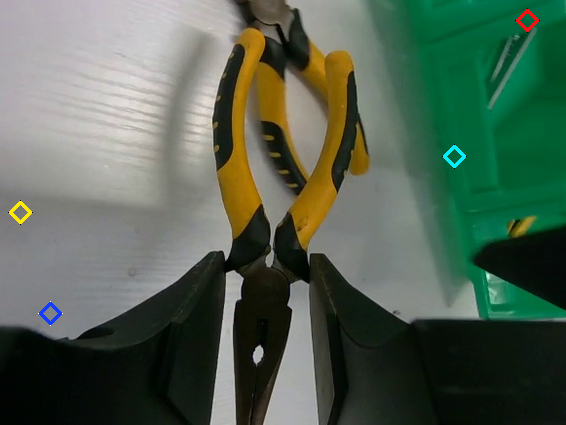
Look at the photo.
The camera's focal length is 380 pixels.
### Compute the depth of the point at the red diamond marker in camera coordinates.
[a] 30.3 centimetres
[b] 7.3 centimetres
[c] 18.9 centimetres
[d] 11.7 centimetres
[c] 18.9 centimetres

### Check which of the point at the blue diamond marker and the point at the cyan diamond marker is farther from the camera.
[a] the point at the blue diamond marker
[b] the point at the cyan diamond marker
[b] the point at the cyan diamond marker

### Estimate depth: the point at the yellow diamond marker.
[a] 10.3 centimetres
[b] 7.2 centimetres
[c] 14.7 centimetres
[c] 14.7 centimetres

